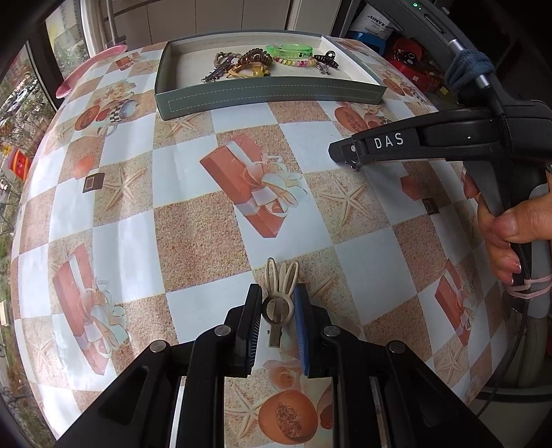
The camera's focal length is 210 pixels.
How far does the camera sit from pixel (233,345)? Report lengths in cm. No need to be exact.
7 cm

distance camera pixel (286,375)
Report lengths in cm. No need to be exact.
12 cm

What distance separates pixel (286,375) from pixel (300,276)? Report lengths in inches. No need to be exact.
3 in

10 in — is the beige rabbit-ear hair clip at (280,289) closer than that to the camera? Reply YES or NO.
YES

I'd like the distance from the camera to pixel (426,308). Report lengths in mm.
150 mm

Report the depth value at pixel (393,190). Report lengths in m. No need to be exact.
0.19 m

